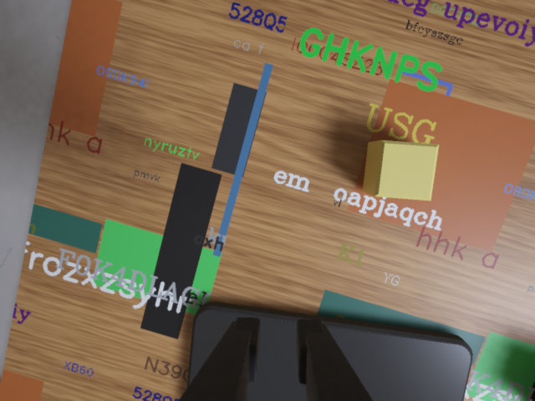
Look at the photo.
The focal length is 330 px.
sideways alignment to the phone = 4.2 centimeters to the right
the cube from gripper fingertips = 8.3 centimeters
shift to point the fingers at the spot at (43,241) = 12.4 centimeters to the left, then 0.9 centimeters up
vertical error from the gripper axis to the phone, wrist view = 3.9 centimeters down
the spot at (19,266) offset left or right of the jaws = 13.9 centimeters to the left
the spot at (349,278) lateral position vs fingertips = 3.5 centimeters to the right
fingers to the phone forward along the gripper's pointing direction = 6.2 centimeters
